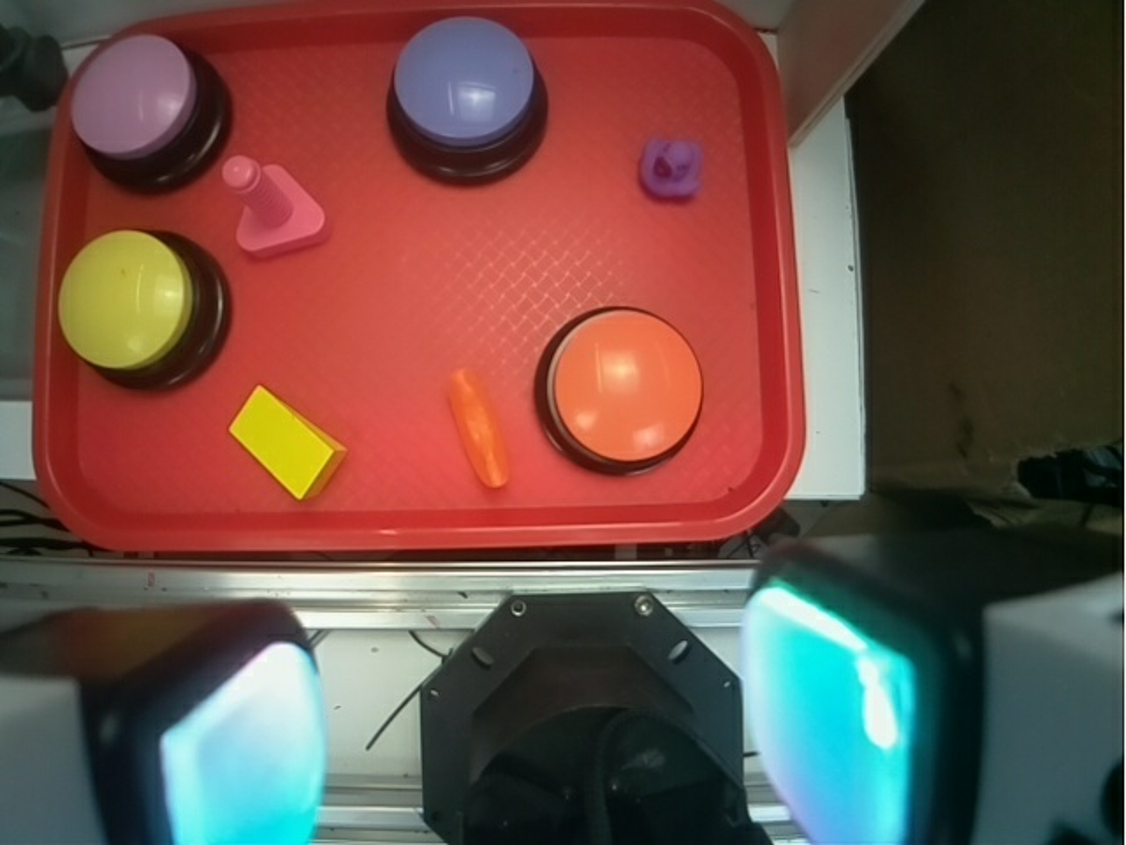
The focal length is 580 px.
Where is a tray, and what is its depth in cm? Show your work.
Pixel: (757, 263)
Edges: (39, 282), (794, 267)
Apparent span = sqrt((794 - 39)^2 + (282 - 267)^2) = 755 px
Actual span ≈ 40.9 cm
Distance from the camera = focal length * actual span / apparent span = 580 * 40.9 / 755 = 31.4 cm
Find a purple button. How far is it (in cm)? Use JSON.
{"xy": [465, 95], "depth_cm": 28.3}
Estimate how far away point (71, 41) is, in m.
0.316
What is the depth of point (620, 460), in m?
0.281
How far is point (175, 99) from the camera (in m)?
0.287
